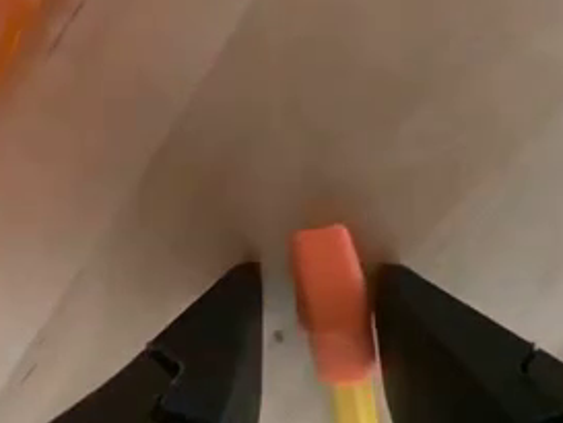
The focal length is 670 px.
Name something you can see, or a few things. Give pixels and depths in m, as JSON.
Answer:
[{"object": "yellow pencil", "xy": [345, 399], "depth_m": 0.114}]

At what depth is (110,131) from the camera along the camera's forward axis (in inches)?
3.90

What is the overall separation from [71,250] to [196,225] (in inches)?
0.81

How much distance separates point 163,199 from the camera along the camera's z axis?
10.3 cm

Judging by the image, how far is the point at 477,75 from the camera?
3.85 inches

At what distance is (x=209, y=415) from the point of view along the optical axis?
0.061 metres

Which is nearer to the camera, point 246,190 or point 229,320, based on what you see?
point 229,320

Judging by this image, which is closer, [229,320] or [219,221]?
[229,320]

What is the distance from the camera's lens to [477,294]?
110 millimetres

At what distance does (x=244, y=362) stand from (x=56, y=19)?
55 mm

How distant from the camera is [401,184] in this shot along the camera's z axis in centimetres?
10.3

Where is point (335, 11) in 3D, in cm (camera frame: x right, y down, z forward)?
(0.8, -2.9, 9.4)

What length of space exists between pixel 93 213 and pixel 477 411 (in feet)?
0.206

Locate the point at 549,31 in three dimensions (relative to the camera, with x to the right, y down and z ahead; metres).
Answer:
(0.039, -0.026, 0.096)

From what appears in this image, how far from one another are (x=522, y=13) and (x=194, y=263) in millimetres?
62

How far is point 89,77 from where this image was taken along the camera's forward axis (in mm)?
96

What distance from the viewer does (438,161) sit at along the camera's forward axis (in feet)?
0.335
